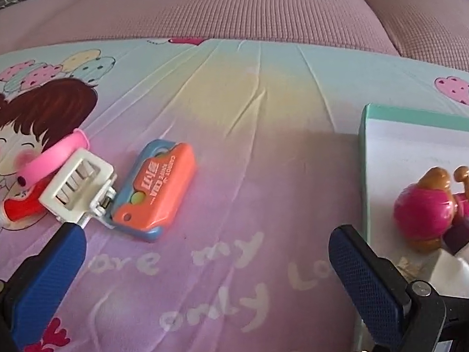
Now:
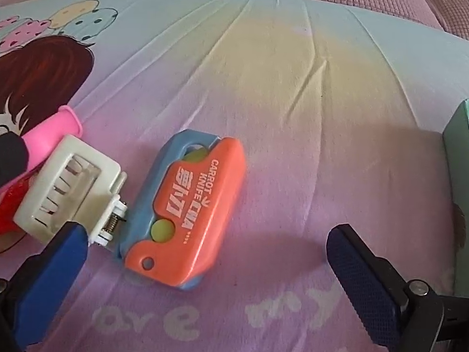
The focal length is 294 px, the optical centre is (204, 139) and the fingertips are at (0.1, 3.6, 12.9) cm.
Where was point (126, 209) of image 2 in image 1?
[116, 194]
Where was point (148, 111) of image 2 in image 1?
[135, 131]
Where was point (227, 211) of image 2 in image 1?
[180, 188]
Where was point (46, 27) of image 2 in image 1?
[59, 71]
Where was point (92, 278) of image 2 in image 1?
[91, 237]
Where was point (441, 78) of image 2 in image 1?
[368, 94]
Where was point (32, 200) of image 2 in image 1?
[52, 188]
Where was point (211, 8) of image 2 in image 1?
[186, 56]
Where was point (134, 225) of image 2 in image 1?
[120, 196]
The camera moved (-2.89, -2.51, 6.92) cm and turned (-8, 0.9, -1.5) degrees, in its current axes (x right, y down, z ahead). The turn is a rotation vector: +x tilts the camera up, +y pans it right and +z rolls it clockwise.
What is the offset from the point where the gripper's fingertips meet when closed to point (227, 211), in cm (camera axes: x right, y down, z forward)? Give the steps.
In image 1: (180, 188)
Lens distortion: small
With the camera's turn undone = (180, 188) rotated by (8, -0.9, 1.5) degrees = (175, 146)
Disparity in y = 146 − 211 = -65 px
Pixels from centre = 146 − 139 = 7 px
Depth = (focal length × move down − pixels from centre × move ahead) ÷ disparity = (294 × (-2.51) − 7 × 6.92) ÷ (-65) = (-737.94 − 48.44) ÷ (-65) = -786.38 ÷ (-65) = 12.1 cm
Right of the camera = (x − centre x) × depth ÷ focal length = (227 − 204) × 12.1 ÷ 294 = 0.9 cm
Down from the camera = (y − centre y) × depth ÷ focal length = (211 − 139) × 12.1 ÷ 294 = 3.0 cm
From the fingertips = (right, down, depth) − fingertips = (0.9, 3.0, 12.1) − (0.1, 3.6, 12.9) = (0.8, -0.6, -0.8) cm
Is that point where the fingertips would close? yes
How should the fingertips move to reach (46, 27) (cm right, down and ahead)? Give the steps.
In image 1: (59, 71)
Lens distortion: too large to triangulate
Depth ≈ 25.6 cm
Right of the camera ≈ -16.4 cm
Down from the camera ≈ -11.7 cm
From the fingertips = (right, down, depth) − fingertips = (-16.4, -11.7, 25.6) − (0.1, 3.6, 12.9) = (-16.5, -15.3, 12.7) cm
Is that point where the fingertips would close? no
